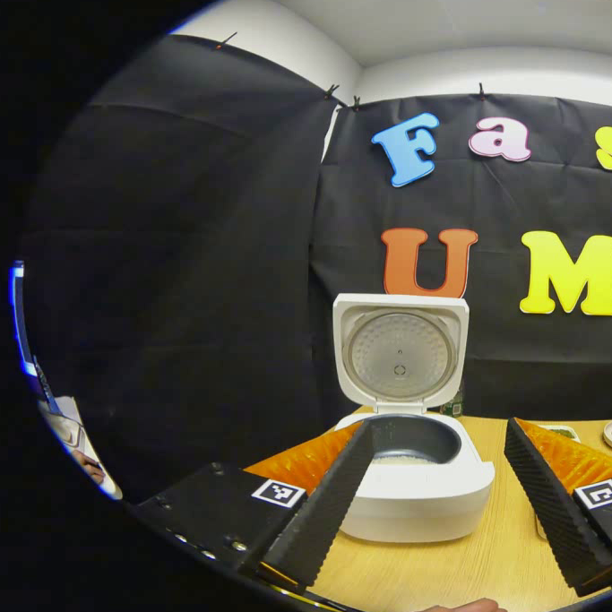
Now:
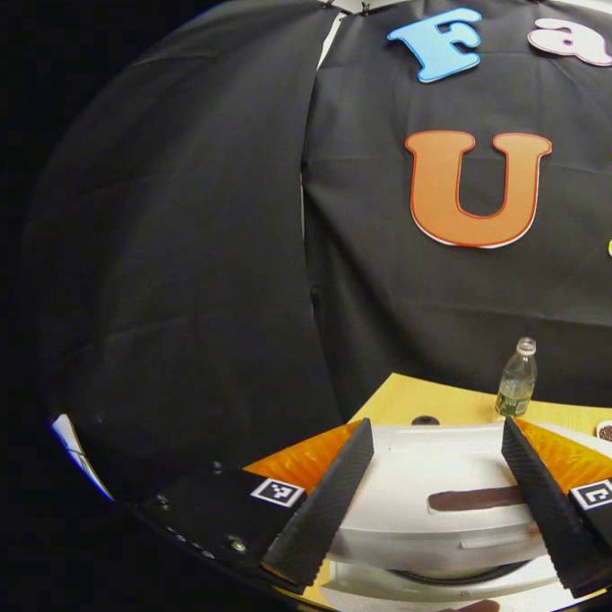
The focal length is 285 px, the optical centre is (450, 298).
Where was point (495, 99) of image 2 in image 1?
[442, 202]
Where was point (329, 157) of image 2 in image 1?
[328, 242]
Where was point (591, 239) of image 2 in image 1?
[507, 301]
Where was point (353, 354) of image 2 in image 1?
[337, 386]
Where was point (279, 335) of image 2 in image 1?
[284, 368]
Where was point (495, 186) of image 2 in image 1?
[440, 268]
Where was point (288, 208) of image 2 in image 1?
[298, 277]
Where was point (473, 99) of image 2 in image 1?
[427, 200]
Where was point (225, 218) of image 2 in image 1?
[256, 278]
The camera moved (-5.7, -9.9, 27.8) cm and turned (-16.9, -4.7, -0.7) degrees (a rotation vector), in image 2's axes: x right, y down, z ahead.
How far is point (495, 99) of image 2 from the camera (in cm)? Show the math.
In image 1: (442, 202)
Lens distortion: too large to triangulate
Depth ≈ 50.3 cm
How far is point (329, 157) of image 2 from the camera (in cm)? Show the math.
In image 1: (328, 242)
Lens distortion: too large to triangulate
Depth ≈ 58.9 cm
